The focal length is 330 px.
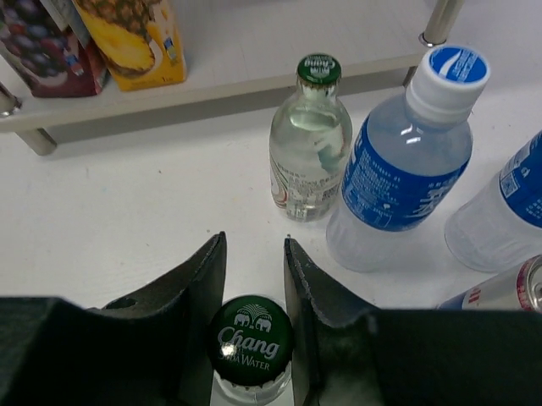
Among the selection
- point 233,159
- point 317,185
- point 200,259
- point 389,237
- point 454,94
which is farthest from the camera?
point 233,159

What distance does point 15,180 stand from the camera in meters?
0.37

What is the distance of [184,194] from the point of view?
1.164 ft

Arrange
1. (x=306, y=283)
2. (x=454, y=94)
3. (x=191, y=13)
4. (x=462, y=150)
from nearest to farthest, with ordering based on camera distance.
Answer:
(x=306, y=283)
(x=454, y=94)
(x=462, y=150)
(x=191, y=13)

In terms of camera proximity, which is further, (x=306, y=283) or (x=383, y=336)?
(x=306, y=283)

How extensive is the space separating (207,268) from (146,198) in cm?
27.6

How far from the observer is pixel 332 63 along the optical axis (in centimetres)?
20.2

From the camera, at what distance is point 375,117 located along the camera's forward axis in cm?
18.7

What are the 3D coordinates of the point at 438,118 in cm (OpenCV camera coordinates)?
(7.9, -4.1, 15.5)

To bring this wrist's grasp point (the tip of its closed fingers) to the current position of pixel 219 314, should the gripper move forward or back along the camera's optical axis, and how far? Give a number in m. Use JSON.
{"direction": "back", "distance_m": 0.050}

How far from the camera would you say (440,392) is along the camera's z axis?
0.03 m

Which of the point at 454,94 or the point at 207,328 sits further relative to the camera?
the point at 454,94

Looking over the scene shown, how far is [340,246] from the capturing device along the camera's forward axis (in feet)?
0.96

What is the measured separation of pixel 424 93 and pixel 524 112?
1.157ft

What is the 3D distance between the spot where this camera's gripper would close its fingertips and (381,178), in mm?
85

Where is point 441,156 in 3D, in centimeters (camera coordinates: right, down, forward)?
(8.8, -2.5, 16.8)

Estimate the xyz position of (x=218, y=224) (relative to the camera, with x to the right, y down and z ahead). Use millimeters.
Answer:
(-52, 20, 337)

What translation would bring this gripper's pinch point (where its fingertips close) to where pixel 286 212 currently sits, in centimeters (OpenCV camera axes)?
(2.2, -1.0, 17.1)

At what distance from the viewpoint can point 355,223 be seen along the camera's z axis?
0.796 feet

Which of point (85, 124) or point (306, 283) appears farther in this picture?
point (85, 124)

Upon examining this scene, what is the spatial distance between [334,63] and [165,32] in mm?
178

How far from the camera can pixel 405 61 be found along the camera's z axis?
363 mm

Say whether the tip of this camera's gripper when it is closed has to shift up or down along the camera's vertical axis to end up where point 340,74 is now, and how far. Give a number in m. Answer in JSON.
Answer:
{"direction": "up", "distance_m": 0.097}

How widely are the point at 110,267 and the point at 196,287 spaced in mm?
269

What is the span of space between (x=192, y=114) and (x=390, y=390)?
1.355 ft

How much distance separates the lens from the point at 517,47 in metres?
0.46

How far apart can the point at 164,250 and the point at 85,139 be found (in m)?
0.18
